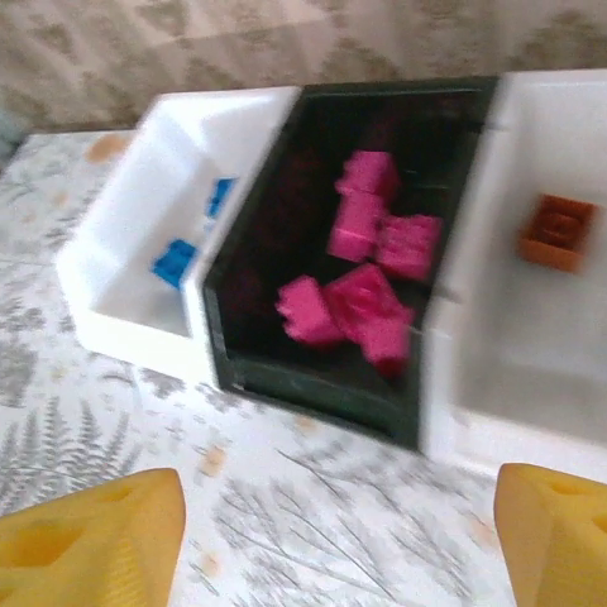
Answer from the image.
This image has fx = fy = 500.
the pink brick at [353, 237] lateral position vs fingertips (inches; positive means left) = -0.5
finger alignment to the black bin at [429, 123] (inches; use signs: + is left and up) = -2.1, 1.8
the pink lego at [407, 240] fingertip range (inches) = 8.2
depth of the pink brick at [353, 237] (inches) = 11.2
